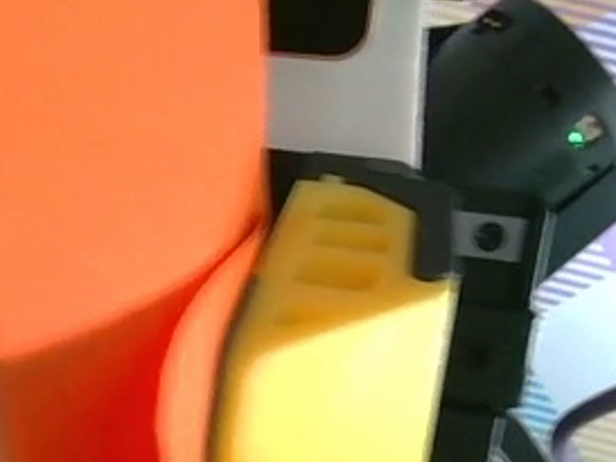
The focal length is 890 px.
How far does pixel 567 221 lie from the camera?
10.60 inches

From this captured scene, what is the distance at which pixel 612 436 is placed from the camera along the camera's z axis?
721mm

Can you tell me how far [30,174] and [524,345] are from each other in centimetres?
12.4

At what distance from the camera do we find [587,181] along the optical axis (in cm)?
26.2

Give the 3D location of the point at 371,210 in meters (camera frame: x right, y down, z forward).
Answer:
(0.009, -0.003, 0.143)

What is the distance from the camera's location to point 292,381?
0.335 ft

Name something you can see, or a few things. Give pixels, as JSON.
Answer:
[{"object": "sheet", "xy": [41, 118]}]

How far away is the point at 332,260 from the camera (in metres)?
0.124

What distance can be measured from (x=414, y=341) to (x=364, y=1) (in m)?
0.077

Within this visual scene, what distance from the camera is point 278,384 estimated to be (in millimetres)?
101

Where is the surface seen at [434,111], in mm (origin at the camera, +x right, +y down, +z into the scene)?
(32, -31, 249)

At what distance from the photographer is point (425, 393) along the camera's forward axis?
0.385 ft

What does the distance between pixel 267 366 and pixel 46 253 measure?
0.031m

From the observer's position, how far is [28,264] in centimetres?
7.8
